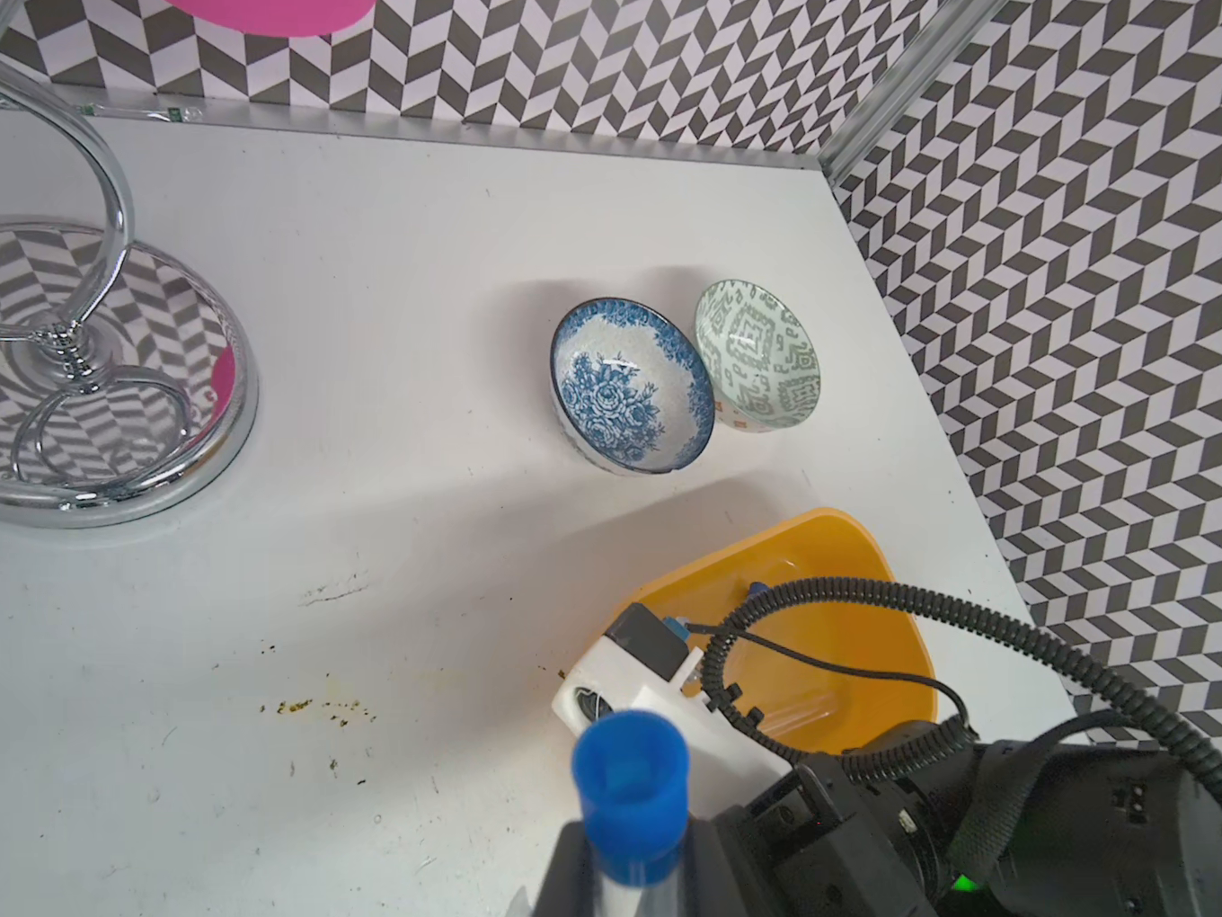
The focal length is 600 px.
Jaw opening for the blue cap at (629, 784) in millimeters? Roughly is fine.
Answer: 15 millimeters
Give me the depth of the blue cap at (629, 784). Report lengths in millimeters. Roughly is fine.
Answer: 81 millimeters
